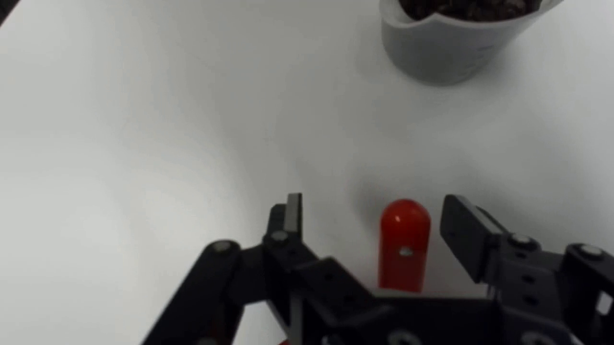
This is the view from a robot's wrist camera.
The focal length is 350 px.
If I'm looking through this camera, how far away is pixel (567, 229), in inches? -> 7.9 in.
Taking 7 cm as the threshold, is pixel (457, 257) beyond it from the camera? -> Yes
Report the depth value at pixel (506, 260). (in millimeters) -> 104 mm.
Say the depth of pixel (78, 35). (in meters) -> It's roughly 0.262 m from the lens.
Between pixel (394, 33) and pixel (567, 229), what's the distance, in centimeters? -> Somewhere around 14.7 cm.
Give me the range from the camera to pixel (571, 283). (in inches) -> I'd estimate 4.5 in.
